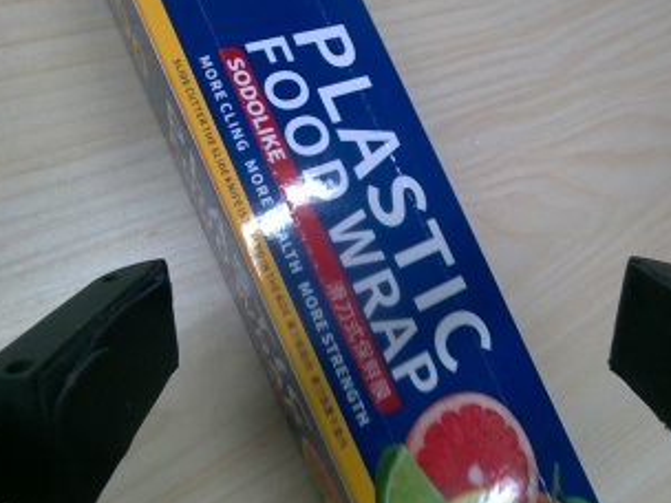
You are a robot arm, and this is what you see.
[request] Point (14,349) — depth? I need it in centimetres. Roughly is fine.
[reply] 6
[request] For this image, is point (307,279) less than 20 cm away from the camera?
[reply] Yes.
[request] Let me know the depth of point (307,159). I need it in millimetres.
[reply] 109
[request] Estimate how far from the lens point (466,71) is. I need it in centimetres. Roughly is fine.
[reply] 18
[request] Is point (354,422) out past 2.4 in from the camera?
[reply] Yes.
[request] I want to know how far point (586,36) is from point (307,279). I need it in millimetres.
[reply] 178
